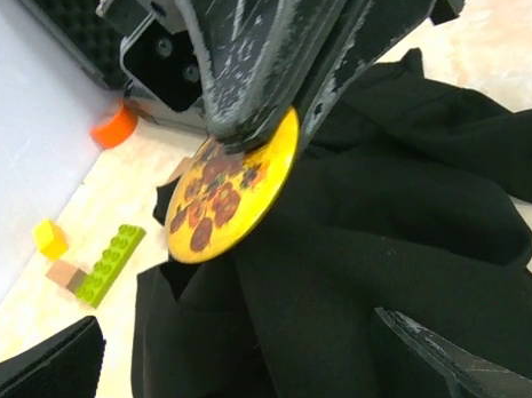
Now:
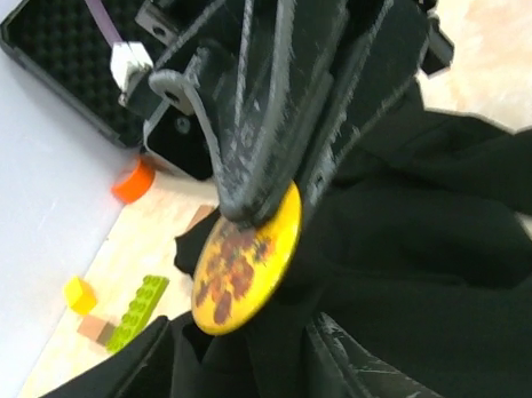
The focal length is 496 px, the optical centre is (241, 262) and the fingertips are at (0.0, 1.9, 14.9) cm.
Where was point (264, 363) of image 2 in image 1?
[262, 311]
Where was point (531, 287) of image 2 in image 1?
[519, 268]
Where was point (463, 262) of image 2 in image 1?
[452, 238]
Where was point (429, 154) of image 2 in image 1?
[427, 126]
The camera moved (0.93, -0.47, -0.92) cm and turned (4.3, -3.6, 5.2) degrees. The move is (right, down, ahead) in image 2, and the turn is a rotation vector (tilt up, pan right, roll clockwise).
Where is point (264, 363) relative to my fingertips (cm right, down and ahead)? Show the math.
Same point in image 1: (262, 311)
Lens distortion: small
Corrected for the turn = (262, 311) rotated by (-4.3, 3.6, -5.2) degrees = (300, 346)
Disparity in x = 300 - 264 = 36 px
Pixels from centre = 300 - 241 = 59 px
Depth = (focal length * move right - pixels from centre * move ahead) / disparity = (496 * 0.93 - 59 * (-0.92)) / 36 = (461.28 - (-54.28)) / 36 = 515.56 / 36 = 14.3 cm
Right of the camera = (x - centre x) * depth / focal length = (264 - 241) * 14.3 / 496 = 0.7 cm
Down from the camera = (y - centre y) * depth / focal length = (363 - 262) * 14.3 / 496 = 2.9 cm
Offset = (right, down, depth) - fingertips = (0.7, 2.9, 14.3) - (0.0, 1.9, 14.9) = (0.7, 1.0, -0.6) cm
Between the fingers? yes
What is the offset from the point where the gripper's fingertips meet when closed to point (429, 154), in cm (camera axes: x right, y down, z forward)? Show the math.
Same point in image 1: (427, 126)
Lens distortion: small
Corrected for the turn = (427, 126) rotated by (-4.3, 3.6, -5.2) degrees = (448, 145)
Disparity in x = 448 - 429 = 19 px
Pixels from centre = 448 - 241 = 207 px
Depth = (focal length * move right - pixels from centre * move ahead) / disparity = (496 * 0.93 - 207 * (-0.92)) / 19 = (461.28 - (-190.44)) / 19 = 651.72 / 19 = 34.3 cm
Right of the camera = (x - centre x) * depth / focal length = (429 - 241) * 34.3 / 496 = 13.0 cm
Down from the camera = (y - centre y) * depth / focal length = (154 - 262) * 34.3 / 496 = -7.5 cm
Offset = (right, down, depth) - fingertips = (13.0, -7.5, 34.3) - (0.0, 1.9, 14.9) = (13.0, -9.4, 19.4) cm
Between the fingers? no
